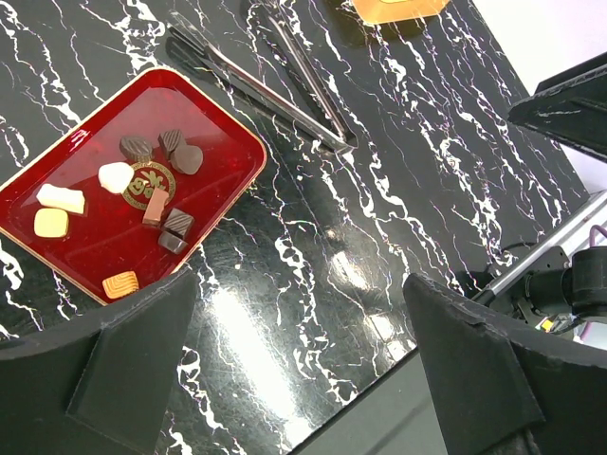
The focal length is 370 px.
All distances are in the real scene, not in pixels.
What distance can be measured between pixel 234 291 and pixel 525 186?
0.509 m

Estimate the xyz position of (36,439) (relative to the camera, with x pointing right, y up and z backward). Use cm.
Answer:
(-4.7, -3.7, -6.4)

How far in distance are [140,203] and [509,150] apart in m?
0.575

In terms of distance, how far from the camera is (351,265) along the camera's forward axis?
0.458 m

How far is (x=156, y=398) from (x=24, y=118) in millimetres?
385

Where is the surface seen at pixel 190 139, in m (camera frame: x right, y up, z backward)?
(-0.131, 0.104, -0.420)

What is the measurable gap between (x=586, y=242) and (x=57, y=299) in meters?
0.773

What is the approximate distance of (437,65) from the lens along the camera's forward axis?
23.68 inches

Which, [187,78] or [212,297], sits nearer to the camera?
[212,297]

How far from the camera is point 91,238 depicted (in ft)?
1.182

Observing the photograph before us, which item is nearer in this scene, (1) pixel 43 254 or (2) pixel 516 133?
(1) pixel 43 254

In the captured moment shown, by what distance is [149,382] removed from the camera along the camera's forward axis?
0.345 feet

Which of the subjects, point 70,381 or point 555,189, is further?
point 555,189

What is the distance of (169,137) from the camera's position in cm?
39.6

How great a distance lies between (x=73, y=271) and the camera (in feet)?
1.135

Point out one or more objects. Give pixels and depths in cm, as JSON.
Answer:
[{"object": "red tray", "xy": [95, 133], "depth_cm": 38.4}]

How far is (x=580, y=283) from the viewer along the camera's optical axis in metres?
0.447

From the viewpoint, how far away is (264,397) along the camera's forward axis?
38.5cm
